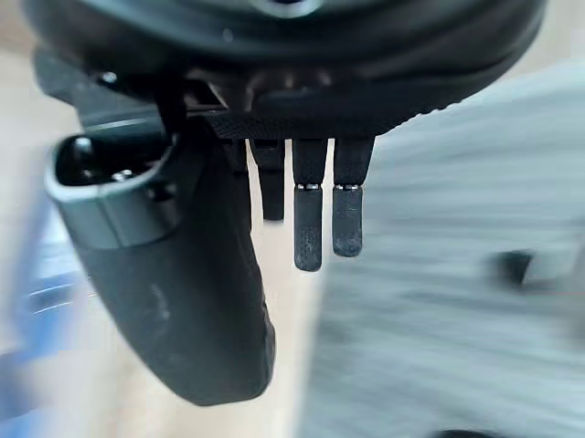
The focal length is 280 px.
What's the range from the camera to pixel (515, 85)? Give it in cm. 52.3
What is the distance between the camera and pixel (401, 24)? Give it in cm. 4.1
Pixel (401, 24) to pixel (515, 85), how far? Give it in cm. 66.9
